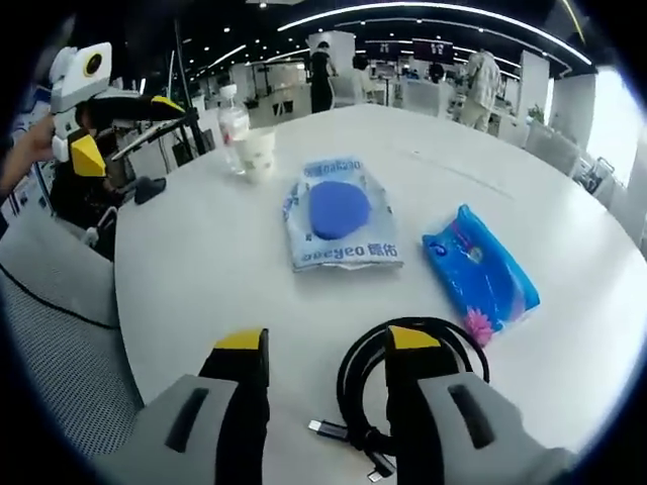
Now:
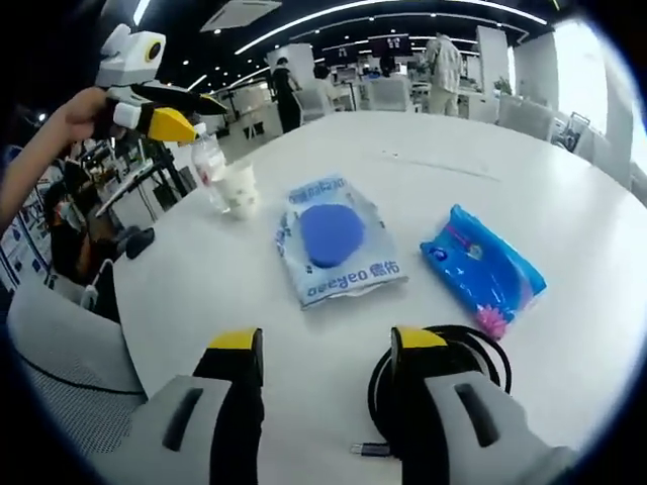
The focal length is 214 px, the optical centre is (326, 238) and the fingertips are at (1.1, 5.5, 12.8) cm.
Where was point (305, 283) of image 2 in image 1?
[302, 249]
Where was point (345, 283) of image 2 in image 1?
[340, 255]
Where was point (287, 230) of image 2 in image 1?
[295, 199]
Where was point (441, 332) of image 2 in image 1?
[422, 324]
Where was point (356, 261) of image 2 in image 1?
[356, 237]
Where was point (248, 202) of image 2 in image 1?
[263, 167]
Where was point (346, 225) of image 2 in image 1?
[353, 204]
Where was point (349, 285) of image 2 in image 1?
[344, 257]
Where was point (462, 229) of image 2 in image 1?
[466, 230]
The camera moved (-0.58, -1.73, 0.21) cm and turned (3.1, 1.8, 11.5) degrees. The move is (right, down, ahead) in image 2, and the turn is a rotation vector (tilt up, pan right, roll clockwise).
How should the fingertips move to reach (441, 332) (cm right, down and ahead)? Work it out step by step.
Match in image 1: (422, 324)
Lens distortion: too large to triangulate
Depth by eye ≈ 14.3 cm
Right of the camera ≈ 9.3 cm
Down from the camera ≈ 7.7 cm
From the fingertips = (right, down, depth) - fingertips = (9.3, 7.7, 14.3) - (1.1, 5.5, 12.8) = (8.2, 2.2, 1.5) cm
Between the fingers? no
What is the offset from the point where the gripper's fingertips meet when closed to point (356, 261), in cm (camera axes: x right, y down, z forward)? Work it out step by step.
Match in image 1: (356, 237)
Lens distortion: small
Without the rotation = (356, 237) rotated by (-3.1, -1.8, -11.5) degrees = (350, 243)
Parallax in y = 243 - 261 = -18 px
Pixels from centre = 243 - 238 = 5 px
Depth = (focal length · move down - pixels from centre · move ahead) / parallax = (214 · (-1.73) - 5 · 0.21) / (-18) = (-370.22 - 1.05) / (-18) = -371.27 / (-18) = 20.6 cm
Right of the camera = (x - centre x) · depth / focal length = (356 - 326) · 20.6 / 214 = 2.9 cm
Down from the camera = (y - centre y) · depth / focal length = (261 - 238) · 20.6 / 214 = 2.2 cm
From the fingertips = (right, down, depth) - fingertips = (2.9, 2.2, 20.6) - (1.1, 5.5, 12.8) = (1.8, -3.3, 7.8) cm
Between the fingers? no
